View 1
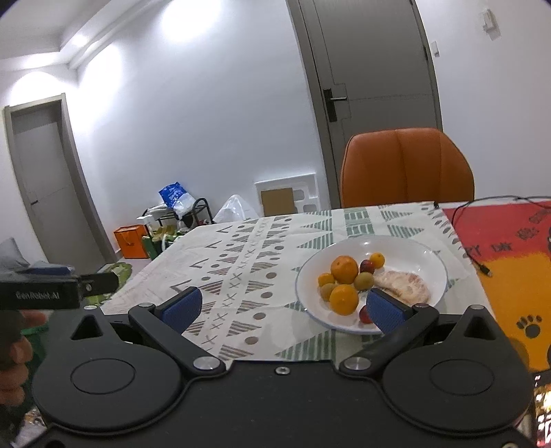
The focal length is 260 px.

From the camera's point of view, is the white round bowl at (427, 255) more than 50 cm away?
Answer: no
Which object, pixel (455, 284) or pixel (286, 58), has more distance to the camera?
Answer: pixel (286, 58)
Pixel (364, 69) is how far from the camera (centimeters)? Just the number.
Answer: 142.2
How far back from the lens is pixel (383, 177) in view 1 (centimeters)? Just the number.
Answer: 79.6
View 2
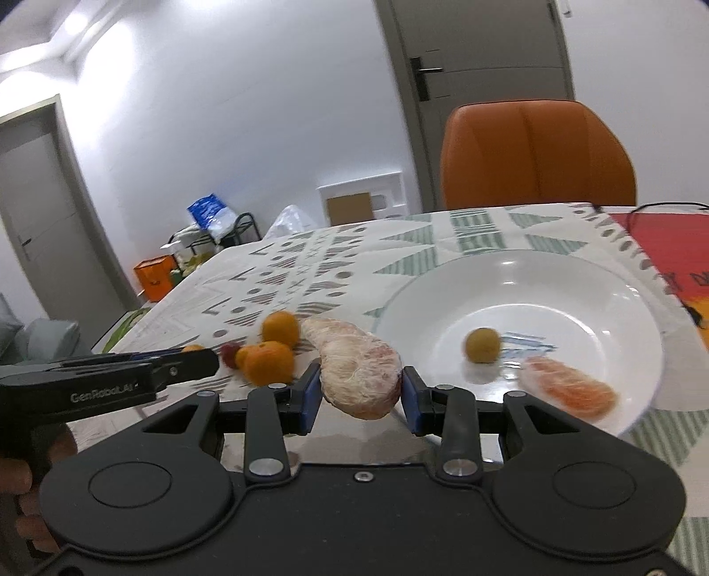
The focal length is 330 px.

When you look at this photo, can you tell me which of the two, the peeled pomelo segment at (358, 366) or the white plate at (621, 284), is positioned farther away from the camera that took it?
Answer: white plate
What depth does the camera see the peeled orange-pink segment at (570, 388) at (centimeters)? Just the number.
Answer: 16.2
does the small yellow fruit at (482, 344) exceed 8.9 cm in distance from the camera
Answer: yes
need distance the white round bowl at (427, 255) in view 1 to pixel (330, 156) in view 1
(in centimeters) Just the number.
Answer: 151.4
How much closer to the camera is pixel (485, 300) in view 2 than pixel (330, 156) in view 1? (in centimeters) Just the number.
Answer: 147.0
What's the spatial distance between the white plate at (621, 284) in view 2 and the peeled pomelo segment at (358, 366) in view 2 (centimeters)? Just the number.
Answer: 21.9
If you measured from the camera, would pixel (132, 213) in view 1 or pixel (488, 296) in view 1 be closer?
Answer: pixel (488, 296) in view 1
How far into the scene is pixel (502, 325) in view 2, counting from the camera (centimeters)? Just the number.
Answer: 25.1
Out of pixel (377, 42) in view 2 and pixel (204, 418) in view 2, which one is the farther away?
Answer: pixel (377, 42) in view 2
